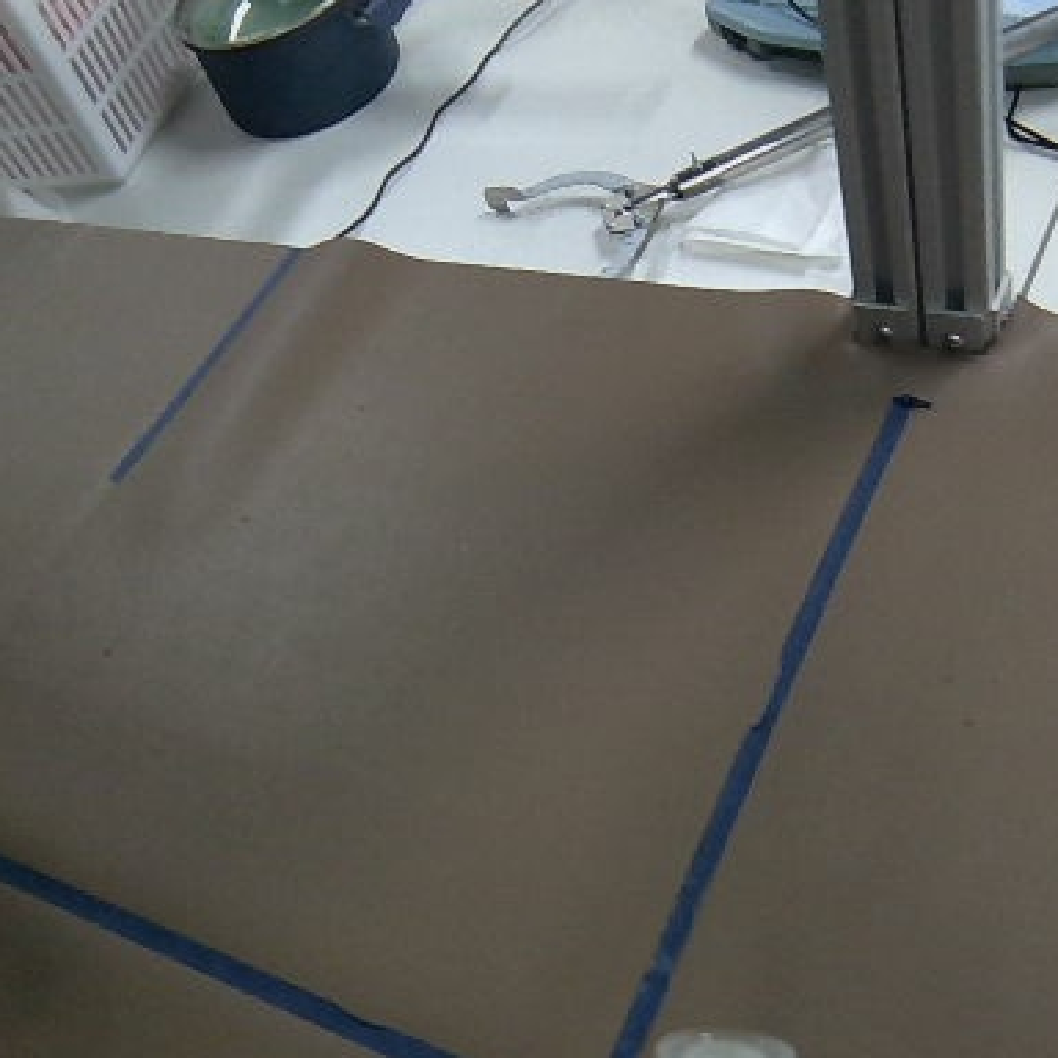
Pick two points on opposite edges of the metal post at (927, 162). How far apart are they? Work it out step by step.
Actual size ≈ 6.3 cm
Endpoints: (842, 166), (998, 160)
Apparent size = sqrt((998 - 842)^2 + (166 - 160)^2) = 156 px
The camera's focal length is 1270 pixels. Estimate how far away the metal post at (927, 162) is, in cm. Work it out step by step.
Distance from the camera = focal length * actual size / apparent size = 1270 * 6.3 / 156 = 51.3 cm
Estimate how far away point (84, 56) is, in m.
1.01
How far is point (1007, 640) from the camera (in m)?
0.49
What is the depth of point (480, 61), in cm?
106.2
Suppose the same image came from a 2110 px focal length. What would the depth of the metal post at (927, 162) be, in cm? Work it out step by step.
Distance from the camera = focal length * actual size / apparent size = 2110 * 6.3 / 156 = 85.2 cm
